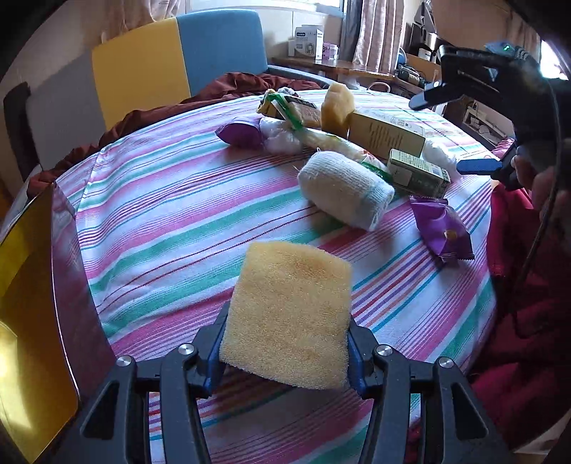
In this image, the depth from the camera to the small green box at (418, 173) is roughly 18.3cm.
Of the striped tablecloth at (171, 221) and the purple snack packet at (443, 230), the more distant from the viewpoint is the striped tablecloth.
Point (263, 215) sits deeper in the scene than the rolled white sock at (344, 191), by 3.1cm.
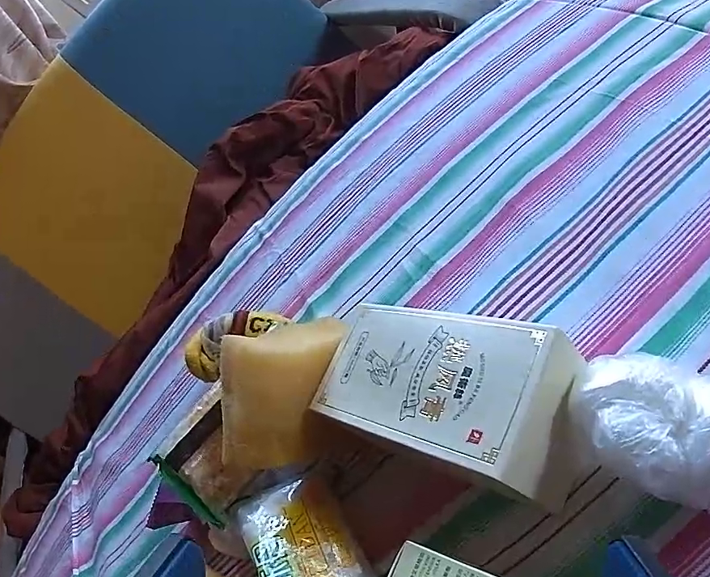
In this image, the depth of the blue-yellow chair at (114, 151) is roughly 84.4cm.
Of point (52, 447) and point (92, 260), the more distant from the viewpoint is point (92, 260).
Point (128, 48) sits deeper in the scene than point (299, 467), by 56.4cm.
